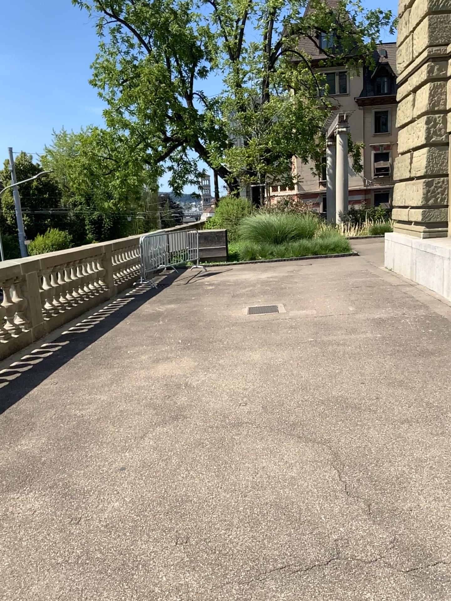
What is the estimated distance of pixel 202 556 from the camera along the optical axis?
2.24m

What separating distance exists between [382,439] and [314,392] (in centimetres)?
93

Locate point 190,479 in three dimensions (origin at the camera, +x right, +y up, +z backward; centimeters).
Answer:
(-20, -107, -291)

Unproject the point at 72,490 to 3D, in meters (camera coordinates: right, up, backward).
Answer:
(-0.88, -1.14, -2.91)

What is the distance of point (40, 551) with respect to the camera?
238 cm

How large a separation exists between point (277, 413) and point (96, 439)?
131 cm

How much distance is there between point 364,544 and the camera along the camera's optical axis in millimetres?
2230

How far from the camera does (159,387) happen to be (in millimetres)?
4453

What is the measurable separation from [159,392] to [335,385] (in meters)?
1.49

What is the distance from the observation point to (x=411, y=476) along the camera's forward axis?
2.71 meters

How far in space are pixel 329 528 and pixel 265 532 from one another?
0.30m

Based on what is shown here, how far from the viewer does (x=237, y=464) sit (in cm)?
302

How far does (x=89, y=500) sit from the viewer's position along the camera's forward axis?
2801mm

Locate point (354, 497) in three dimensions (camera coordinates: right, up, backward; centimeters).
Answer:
(67, -105, -258)

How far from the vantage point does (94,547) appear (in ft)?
7.86

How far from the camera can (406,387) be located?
3.91 m
